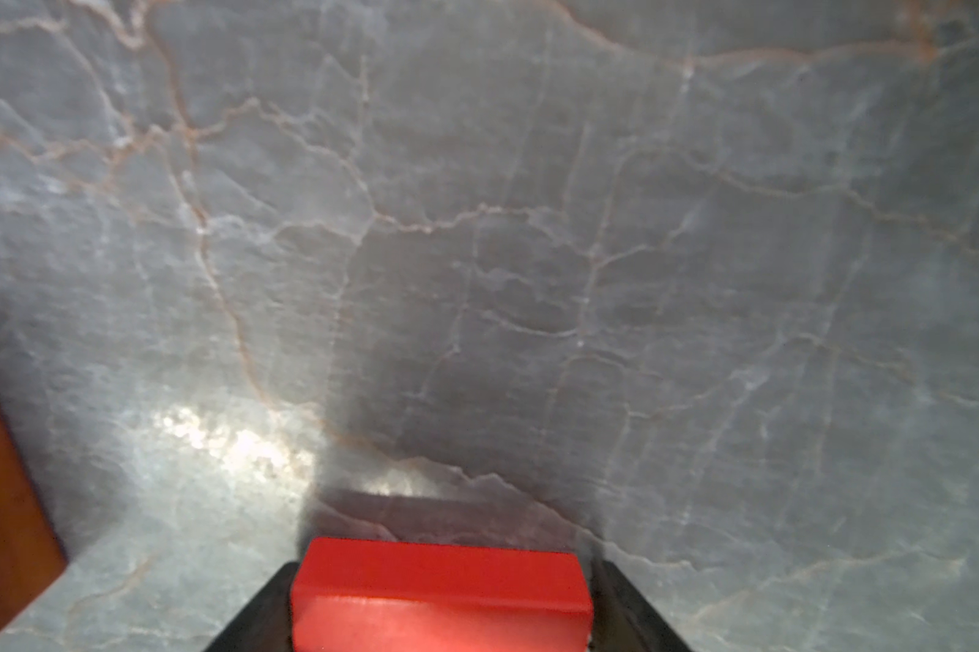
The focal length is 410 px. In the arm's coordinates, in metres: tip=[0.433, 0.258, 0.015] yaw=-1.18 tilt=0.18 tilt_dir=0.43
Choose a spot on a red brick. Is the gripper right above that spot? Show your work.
Red brick: at (441, 627)
Where the gripper would land: (442, 593)
Offset right in the picture: about 0.000 m
Offset up in the picture: about 0.007 m (measured in the arm's xy plane; from this camera angle, the point appears below the landing spot)
Picture right, in the arm's axes = (cos(yaw), sin(yaw)) = (cos(-1.18), sin(-1.18)) = (0.381, -0.925)
Picture up, in the arm's axes = (-sin(yaw), cos(yaw)) = (0.925, 0.381)
Move = offset right * picture right + offset up * picture up = 0.000 * (0.381, -0.925) + 0.007 * (0.925, 0.381) = (0.006, 0.003) m
New position = tip + move = (0.433, 0.258) + (0.006, 0.003) = (0.439, 0.261) m
Distance to move = sqrt(0.006^2 + 0.003^2) = 0.007 m
Lined up (within 0.02 m)? 0.007 < 0.02, so yes
